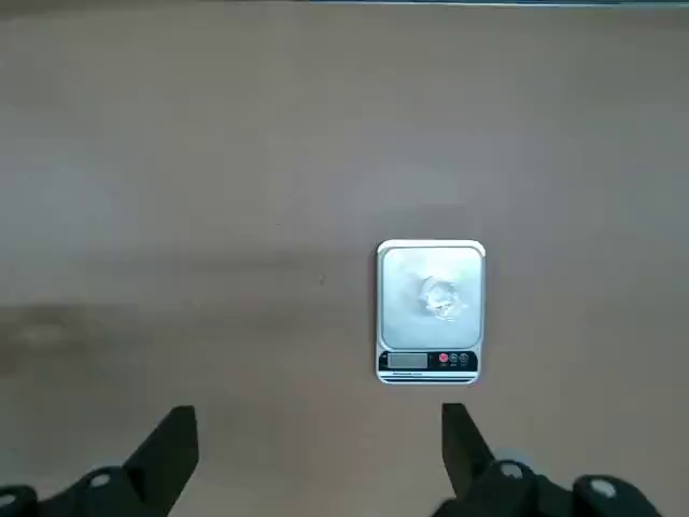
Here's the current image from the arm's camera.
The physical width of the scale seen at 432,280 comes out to 14.4 centimetres.
